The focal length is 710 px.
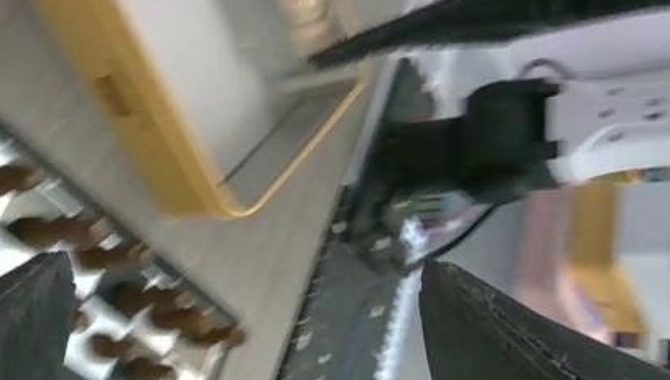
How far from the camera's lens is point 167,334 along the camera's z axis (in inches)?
15.33

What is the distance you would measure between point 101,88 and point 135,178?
59 millimetres

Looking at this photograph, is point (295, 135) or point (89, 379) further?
point (295, 135)

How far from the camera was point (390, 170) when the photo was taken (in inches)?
24.01

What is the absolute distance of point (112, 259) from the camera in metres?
0.332

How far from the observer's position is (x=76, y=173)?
0.367 meters

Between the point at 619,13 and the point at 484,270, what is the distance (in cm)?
60.5

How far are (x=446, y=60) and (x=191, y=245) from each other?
16.00 inches

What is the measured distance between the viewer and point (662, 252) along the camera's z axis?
2.476 ft

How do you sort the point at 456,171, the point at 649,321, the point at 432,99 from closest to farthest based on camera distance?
the point at 456,171
the point at 432,99
the point at 649,321

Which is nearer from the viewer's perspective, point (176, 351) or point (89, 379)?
point (89, 379)

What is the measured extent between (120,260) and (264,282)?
0.559 feet

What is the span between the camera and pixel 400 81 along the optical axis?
25.61 inches

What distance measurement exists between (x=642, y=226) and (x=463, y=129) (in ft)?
1.032

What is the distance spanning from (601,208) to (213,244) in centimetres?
53.6

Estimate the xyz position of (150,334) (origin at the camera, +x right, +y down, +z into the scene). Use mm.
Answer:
(-101, 79, 380)

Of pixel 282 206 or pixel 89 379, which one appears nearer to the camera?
pixel 89 379

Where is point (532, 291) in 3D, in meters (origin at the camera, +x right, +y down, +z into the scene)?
(0.218, 0.114, 0.827)

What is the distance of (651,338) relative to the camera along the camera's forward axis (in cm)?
88.5

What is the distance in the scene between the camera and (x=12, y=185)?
11.37 inches

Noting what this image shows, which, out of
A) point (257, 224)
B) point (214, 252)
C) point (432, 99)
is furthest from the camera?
point (432, 99)

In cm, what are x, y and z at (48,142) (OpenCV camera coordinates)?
(-14.8, -2.5, 35.3)

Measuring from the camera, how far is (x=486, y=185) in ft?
1.831
